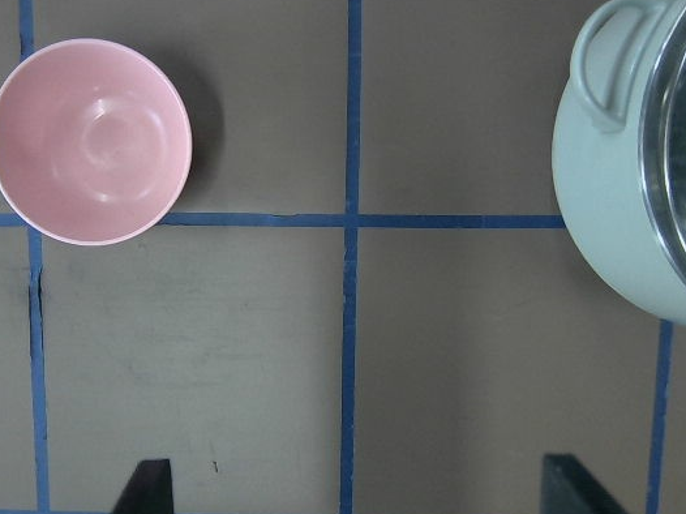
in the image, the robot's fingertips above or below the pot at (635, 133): below
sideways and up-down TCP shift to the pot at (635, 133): right: 16 cm, up: 10 cm
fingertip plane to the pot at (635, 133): 16 cm
